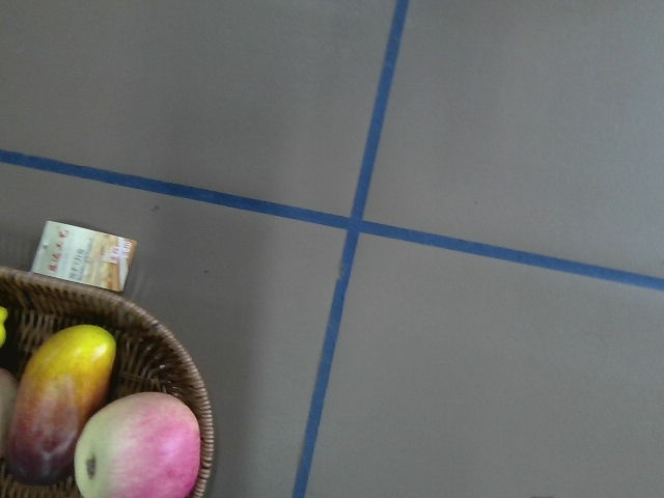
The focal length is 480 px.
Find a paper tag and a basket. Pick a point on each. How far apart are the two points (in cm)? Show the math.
Paper tag: pixel (73, 253), depth: about 37.4 cm
Basket: pixel (45, 305), depth: about 36.4 cm
Offset in the image plane: about 4.3 cm
Depth offset = 37.4 - 36.4 = 1.0 cm
Distance = sqrt(offset in the image plane^2 + depth offset^2) = sqrt(4.3^2 + 1.0^2) = 4.4 cm
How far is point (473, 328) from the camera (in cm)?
39.4
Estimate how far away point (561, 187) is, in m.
0.389
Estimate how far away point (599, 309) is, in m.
0.395
